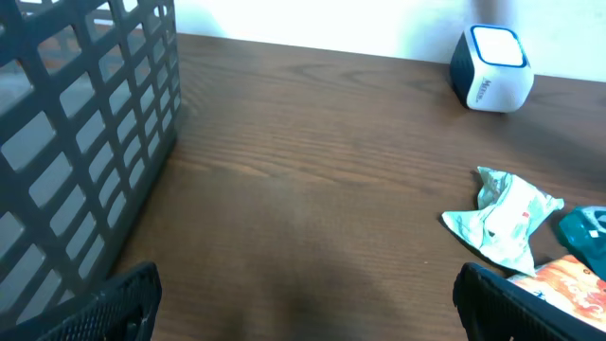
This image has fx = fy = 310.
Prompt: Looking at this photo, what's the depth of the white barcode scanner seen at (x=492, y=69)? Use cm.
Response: ~41.6 cm

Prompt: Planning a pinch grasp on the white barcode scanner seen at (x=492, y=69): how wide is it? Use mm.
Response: ~116 mm

